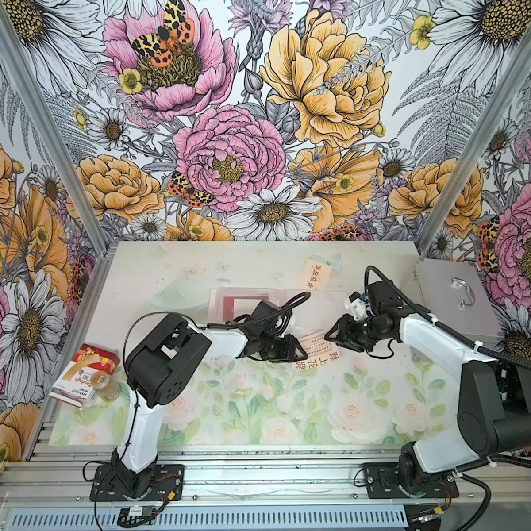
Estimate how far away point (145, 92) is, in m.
0.88
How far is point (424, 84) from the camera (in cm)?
86.3
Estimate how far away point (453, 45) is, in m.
0.80
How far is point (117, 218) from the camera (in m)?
1.19
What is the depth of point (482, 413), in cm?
45.2
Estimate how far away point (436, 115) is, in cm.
92.1
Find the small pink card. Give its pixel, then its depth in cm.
(314, 275), 115.5 cm
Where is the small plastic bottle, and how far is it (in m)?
(103, 387), 0.808 m
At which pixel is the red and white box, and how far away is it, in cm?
(73, 386), 85.5 cm
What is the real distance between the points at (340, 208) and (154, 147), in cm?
63.7
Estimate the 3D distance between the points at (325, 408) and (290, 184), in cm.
67.4
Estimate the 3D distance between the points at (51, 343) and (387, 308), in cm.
90.7
